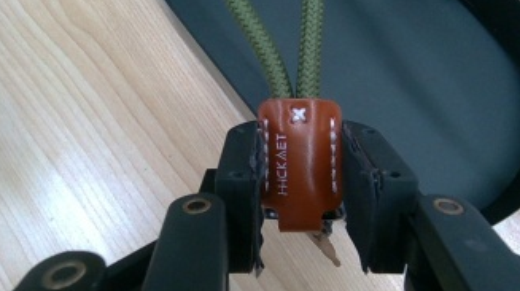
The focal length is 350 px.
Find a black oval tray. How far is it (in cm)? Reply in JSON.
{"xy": [446, 70], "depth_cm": 21.5}
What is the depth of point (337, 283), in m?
0.205
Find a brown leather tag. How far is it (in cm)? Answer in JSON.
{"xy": [301, 121], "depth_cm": 9.6}
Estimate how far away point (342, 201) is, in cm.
9.9
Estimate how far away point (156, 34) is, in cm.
24.0
